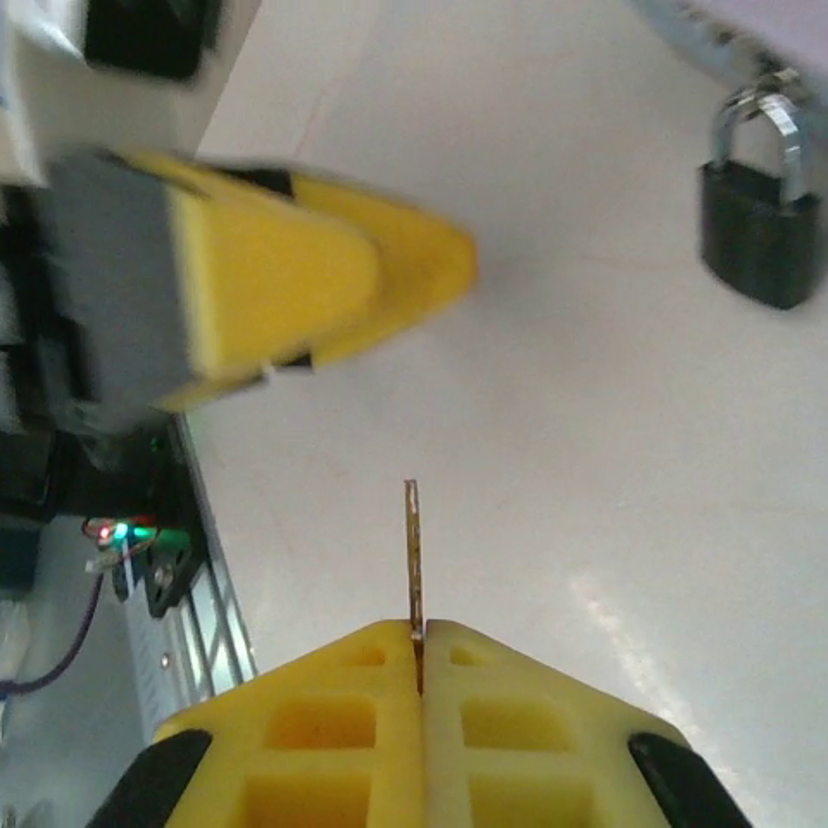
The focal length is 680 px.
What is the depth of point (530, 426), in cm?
23.0
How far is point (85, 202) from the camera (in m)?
0.133
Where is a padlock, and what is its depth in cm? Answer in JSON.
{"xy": [756, 214], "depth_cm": 15.5}
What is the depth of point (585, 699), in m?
0.070
